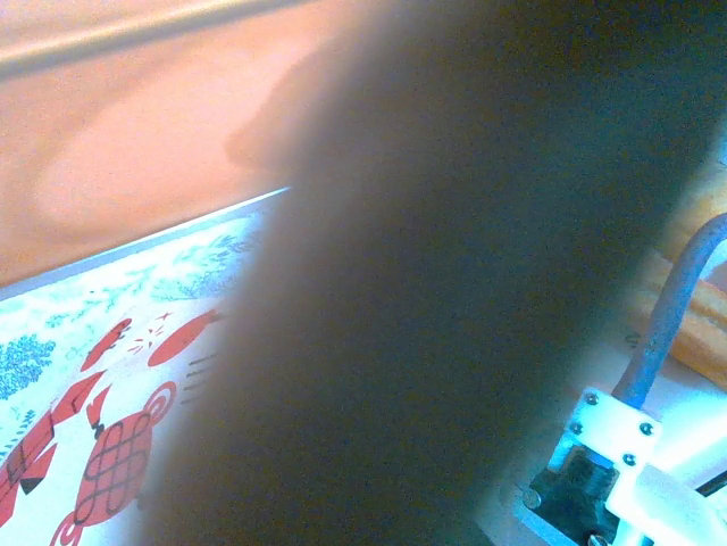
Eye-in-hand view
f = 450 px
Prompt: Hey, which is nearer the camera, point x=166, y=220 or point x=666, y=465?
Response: point x=666, y=465

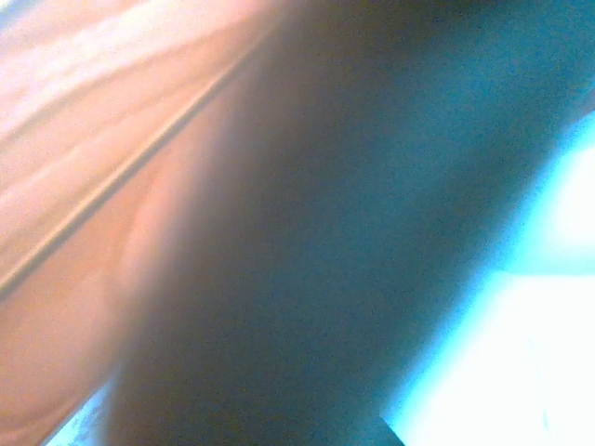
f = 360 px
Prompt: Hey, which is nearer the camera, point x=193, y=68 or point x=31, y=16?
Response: point x=31, y=16

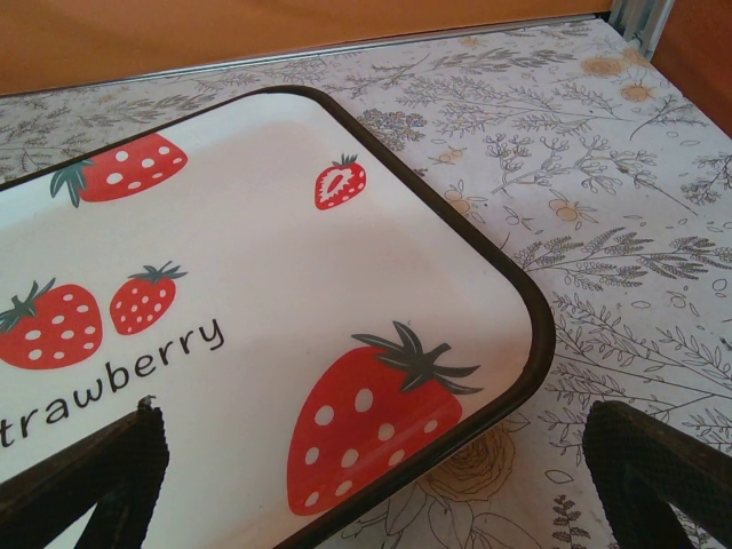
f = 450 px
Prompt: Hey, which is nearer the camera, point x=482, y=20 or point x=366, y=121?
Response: point x=366, y=121

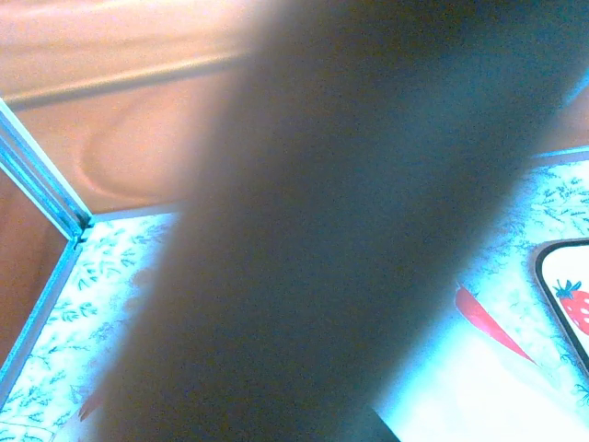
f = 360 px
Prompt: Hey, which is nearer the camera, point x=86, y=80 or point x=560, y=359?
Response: point x=560, y=359

